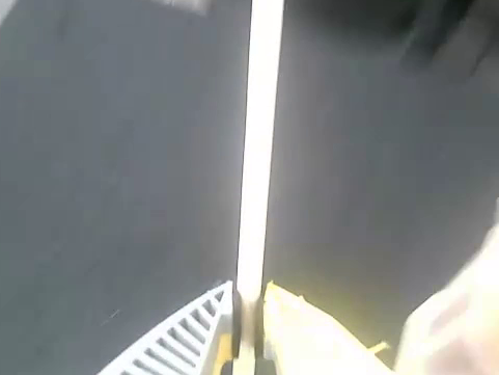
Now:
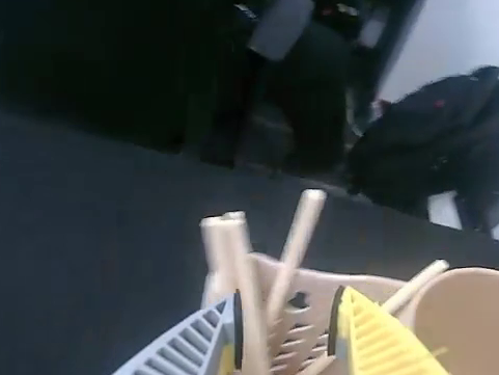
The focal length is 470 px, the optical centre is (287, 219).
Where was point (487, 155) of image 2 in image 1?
out of view
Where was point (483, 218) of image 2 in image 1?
out of view
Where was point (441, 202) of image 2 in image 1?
out of view
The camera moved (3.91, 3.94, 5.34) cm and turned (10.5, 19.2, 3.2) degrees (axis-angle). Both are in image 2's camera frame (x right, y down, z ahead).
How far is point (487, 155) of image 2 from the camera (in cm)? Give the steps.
Same point in image 1: out of view, so can't triangulate
Depth by eye ≈ 90.5 cm
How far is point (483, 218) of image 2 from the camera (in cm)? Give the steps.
Same point in image 1: out of view, so can't triangulate
Depth by eye ≈ 90.2 cm
